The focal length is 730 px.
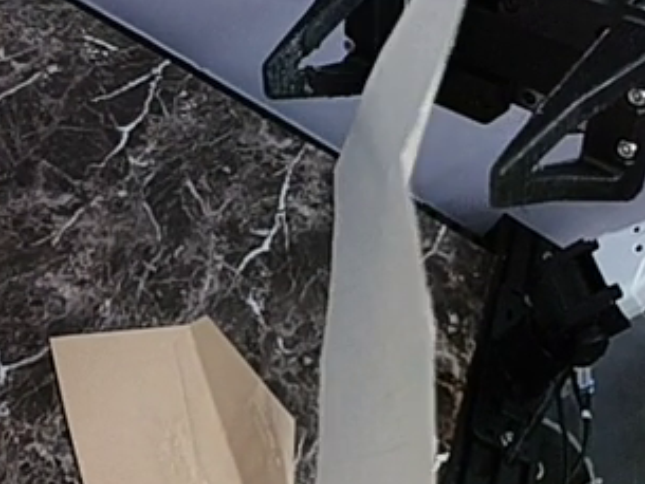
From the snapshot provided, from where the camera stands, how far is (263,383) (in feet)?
1.795

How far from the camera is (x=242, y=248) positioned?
2.052 feet

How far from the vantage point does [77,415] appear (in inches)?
18.32

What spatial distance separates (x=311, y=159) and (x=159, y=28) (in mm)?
254

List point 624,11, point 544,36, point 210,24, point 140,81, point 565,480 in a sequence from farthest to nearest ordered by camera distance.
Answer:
point 210,24 > point 140,81 > point 565,480 > point 544,36 > point 624,11

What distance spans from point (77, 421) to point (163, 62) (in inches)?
16.20

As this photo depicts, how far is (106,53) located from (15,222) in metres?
0.243

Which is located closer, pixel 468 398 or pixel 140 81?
pixel 468 398

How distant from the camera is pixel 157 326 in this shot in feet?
1.773

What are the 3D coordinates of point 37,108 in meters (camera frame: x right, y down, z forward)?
(-0.263, -0.121, 0.626)

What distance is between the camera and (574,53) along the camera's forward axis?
0.248 meters

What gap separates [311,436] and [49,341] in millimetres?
206

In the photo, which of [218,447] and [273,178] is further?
[273,178]

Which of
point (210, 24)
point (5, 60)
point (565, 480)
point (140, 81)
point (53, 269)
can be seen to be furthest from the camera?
point (210, 24)

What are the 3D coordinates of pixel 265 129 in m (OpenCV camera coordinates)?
(-0.059, -0.114, 0.739)

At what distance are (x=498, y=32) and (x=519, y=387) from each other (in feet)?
1.416

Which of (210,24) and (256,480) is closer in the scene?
(256,480)

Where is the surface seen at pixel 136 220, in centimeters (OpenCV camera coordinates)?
(-15.6, -1.8, 59.5)

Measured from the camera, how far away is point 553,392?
630 millimetres

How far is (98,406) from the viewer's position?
476 millimetres

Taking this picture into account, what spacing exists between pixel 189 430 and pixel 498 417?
27.4 centimetres

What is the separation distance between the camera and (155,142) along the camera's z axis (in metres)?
0.663

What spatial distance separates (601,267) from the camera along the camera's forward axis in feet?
1.807
